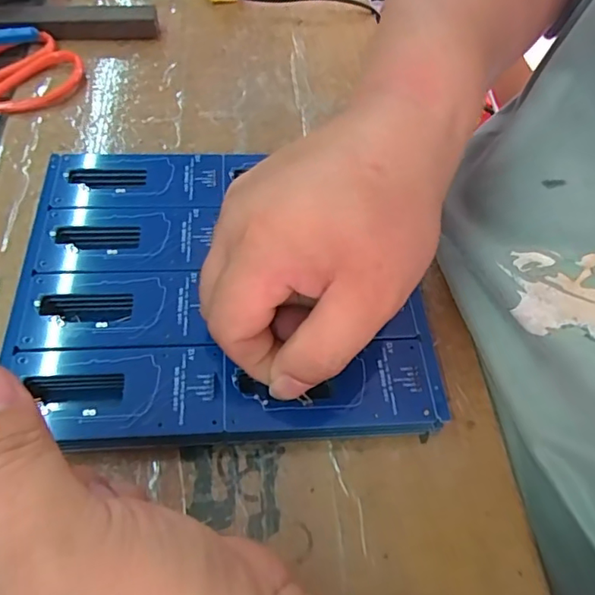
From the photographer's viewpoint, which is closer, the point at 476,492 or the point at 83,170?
the point at 476,492

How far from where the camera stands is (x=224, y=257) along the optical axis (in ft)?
0.661

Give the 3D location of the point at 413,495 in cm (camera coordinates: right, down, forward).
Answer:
(5.0, 8.4, 23.5)

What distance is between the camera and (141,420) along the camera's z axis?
222mm

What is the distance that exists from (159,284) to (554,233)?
0.187 m

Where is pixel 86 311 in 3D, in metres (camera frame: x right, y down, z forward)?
(-0.098, 0.006, 0.247)

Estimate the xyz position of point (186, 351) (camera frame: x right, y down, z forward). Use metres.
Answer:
(-0.050, 0.023, 0.240)

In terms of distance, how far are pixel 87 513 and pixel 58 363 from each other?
0.113 meters

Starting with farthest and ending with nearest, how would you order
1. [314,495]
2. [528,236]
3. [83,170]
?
[83,170], [528,236], [314,495]

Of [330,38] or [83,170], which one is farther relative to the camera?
[330,38]

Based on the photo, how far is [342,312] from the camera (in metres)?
0.200

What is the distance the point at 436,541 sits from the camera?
226mm

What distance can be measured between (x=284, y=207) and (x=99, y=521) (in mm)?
112

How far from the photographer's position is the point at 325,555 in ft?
0.722

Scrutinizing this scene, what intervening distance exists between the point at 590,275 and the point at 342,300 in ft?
0.357

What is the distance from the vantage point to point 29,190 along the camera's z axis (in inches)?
11.91

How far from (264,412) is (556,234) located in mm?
155

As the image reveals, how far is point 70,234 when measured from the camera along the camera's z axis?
268 millimetres

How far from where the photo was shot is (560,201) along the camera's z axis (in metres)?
0.249

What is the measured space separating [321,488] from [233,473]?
38mm

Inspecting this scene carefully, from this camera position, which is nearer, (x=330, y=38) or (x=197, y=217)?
(x=197, y=217)

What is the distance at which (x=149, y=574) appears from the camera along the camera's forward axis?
127 millimetres

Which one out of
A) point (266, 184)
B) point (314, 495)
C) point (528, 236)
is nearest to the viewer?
point (266, 184)
